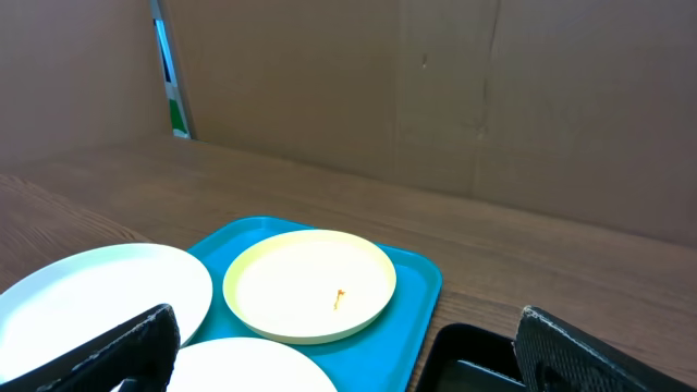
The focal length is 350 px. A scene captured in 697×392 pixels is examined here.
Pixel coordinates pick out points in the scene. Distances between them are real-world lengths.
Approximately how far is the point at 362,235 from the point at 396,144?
0.755 feet

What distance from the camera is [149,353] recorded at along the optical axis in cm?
8.2

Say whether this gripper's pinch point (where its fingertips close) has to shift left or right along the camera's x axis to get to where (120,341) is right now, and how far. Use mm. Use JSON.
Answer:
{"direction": "left", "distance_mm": 46}

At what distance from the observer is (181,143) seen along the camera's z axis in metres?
0.952

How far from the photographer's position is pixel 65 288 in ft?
1.196

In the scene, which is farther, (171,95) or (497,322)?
(171,95)

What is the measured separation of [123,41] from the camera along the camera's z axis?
36.03 inches

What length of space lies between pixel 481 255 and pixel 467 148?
21.1 cm

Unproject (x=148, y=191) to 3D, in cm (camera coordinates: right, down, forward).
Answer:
(-36.7, -0.7, 65.6)

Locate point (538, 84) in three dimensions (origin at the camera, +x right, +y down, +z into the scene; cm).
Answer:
(28.3, -16.2, 51.4)

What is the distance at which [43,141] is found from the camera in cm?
82.1

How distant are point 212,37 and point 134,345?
0.881 meters

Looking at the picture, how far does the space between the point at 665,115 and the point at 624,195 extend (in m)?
0.118

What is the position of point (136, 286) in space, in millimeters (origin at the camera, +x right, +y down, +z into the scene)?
(-228, 101, 384)

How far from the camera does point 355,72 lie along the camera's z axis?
25.78 inches

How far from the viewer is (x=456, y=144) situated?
610 millimetres

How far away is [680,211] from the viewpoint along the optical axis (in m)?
0.483

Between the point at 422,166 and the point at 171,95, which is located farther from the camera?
the point at 171,95

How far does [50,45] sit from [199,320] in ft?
2.736

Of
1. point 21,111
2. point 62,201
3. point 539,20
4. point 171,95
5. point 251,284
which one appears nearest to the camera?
point 251,284

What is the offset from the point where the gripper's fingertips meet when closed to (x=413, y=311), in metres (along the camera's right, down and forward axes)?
(0.071, 0.087, 0.273)

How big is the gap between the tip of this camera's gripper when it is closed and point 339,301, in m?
0.292

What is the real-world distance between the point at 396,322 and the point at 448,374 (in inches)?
2.82

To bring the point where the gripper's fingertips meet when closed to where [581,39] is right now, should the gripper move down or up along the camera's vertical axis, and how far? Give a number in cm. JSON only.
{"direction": "up", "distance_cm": 24.3}

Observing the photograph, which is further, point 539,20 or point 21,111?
point 21,111

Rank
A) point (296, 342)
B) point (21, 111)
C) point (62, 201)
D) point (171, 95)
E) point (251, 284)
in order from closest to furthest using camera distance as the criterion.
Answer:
point (296, 342), point (251, 284), point (62, 201), point (21, 111), point (171, 95)

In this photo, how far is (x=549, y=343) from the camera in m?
0.080
